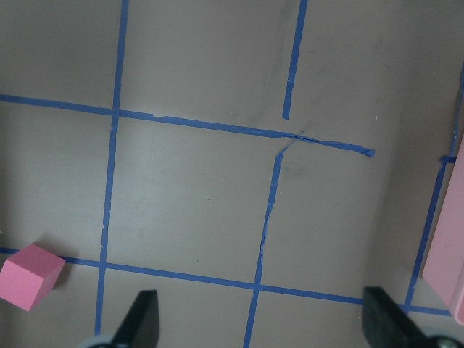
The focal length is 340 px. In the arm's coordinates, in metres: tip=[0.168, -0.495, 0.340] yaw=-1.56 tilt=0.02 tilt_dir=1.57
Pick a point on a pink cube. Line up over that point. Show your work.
Pink cube: at (30, 273)
Spot straight below the gripper: (247, 190)
Offset right in the image ~ -0.302 m
Offset up in the image ~ -0.102 m
Image right, in the arm's axes = (cos(yaw), sin(yaw)) = (cos(-1.56), sin(-1.56)) = (0.011, -1.000)
Image up, in the arm's axes = (-sin(yaw), cos(yaw)) = (1.000, 0.011)
Move = offset right * image right + offset up * image up = -0.302 * (0.011, -1.000) + (-0.102) * (1.000, 0.011) = (-0.105, 0.301) m
Goal = tip + move = (0.168, -0.495) + (-0.105, 0.301) = (0.063, -0.194) m
Distance to move = sqrt((-0.105)**2 + 0.301**2) = 0.319 m
Lined up before the move (within 0.02 m)? 0.319 >= 0.02, so no
